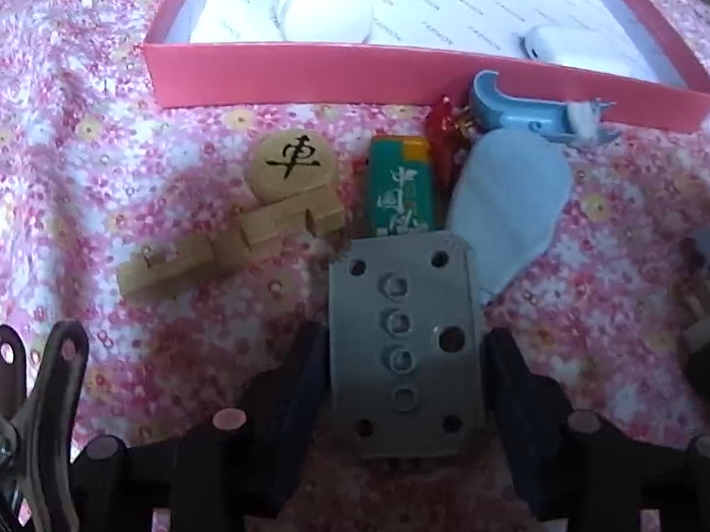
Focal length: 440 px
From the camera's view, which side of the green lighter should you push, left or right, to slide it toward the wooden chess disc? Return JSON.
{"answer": "right"}

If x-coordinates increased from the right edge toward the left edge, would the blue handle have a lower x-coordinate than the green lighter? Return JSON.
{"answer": "yes"}

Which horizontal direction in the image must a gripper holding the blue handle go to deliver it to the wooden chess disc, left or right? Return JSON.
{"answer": "left"}

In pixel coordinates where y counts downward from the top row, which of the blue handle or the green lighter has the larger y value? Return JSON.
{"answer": "the green lighter"}

